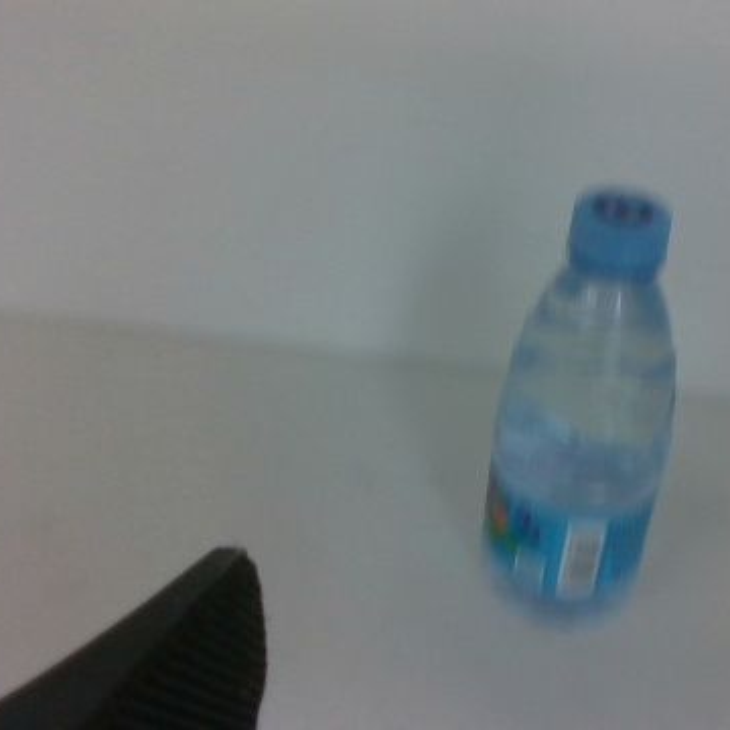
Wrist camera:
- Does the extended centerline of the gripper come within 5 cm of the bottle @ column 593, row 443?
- nope
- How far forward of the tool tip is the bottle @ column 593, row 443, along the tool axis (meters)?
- 0.188 m or so.
